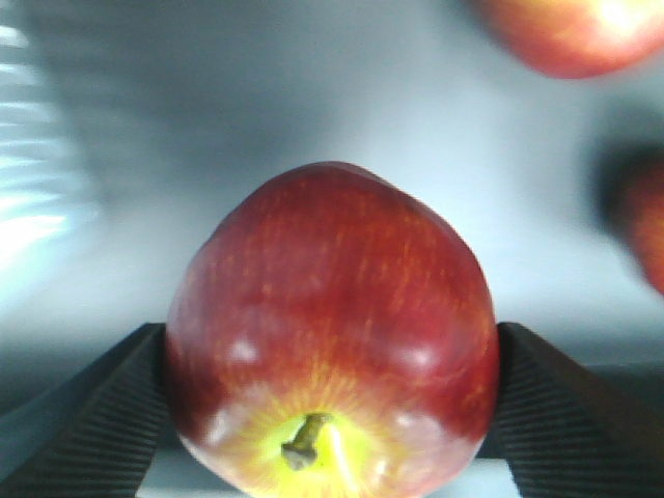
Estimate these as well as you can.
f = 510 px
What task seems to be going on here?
Picking up or moving fruit
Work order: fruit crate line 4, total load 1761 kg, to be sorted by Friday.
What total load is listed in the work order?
1761 kg
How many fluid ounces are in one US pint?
16 fluid ounces
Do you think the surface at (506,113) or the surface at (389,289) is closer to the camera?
The surface at (389,289).
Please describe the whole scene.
A glossy, deep red fruit with a yellow patch around its stem fills the lower middle of the view, with dark ridged gripper fingers on either side. Two other reddish round objects are partly visible at the right, out of focus. The background is a blurry grey surface with a pale, ribbed shape at the left.
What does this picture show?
A close-up of a shiny red fruit that looks like an apple, held between dark gripper fingers, with more reddish round objects blurred behind it.
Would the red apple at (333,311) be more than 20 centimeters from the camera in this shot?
No.
